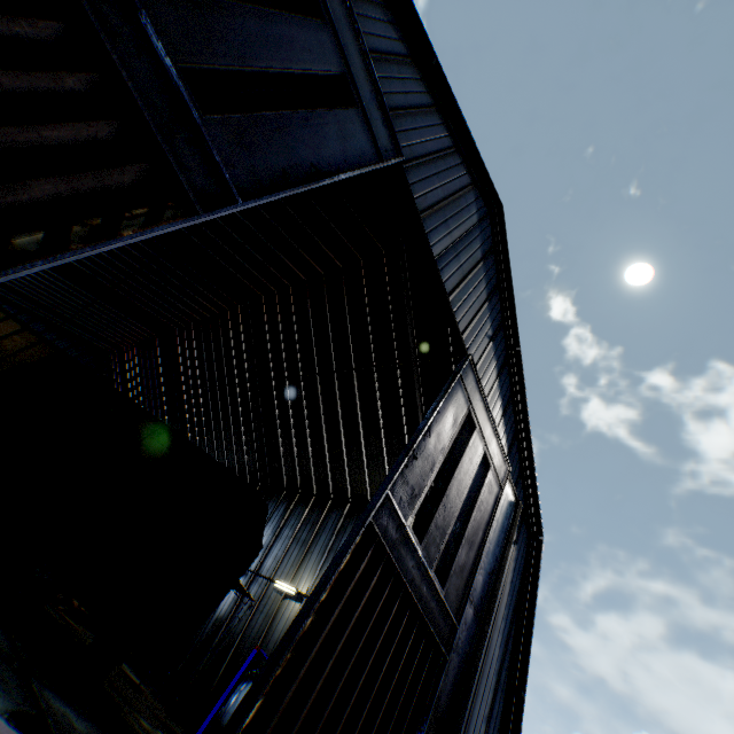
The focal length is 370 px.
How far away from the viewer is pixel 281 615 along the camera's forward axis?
17625 millimetres

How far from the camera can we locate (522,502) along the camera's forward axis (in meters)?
13.9

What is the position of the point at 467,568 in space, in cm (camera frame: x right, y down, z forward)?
(265, 531, 968)

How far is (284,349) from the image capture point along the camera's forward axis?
76.6 feet

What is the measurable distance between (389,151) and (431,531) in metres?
9.00

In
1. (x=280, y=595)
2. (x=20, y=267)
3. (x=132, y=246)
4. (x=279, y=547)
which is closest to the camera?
(x=20, y=267)

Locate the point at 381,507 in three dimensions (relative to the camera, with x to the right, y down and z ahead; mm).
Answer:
(282, 2763, 7219)

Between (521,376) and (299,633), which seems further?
(521,376)

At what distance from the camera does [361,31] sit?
8.62 m

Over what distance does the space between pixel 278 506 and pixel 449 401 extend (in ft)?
58.1

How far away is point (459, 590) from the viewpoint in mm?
9250

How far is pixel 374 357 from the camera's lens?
18844 mm

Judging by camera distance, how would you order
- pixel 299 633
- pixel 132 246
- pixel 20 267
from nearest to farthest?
1. pixel 20 267
2. pixel 299 633
3. pixel 132 246

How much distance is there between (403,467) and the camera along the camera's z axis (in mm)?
7910

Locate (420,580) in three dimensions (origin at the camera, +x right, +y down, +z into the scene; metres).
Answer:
(1.16, 4.66, 7.99)

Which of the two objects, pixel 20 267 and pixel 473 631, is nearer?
pixel 20 267

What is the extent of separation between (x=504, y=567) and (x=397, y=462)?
663 cm

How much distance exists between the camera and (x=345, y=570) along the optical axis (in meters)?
6.42

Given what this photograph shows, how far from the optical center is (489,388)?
12.5 m

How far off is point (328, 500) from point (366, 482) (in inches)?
134

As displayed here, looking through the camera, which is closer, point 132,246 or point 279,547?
point 279,547

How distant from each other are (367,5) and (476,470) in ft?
41.1

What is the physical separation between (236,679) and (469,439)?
11422 millimetres
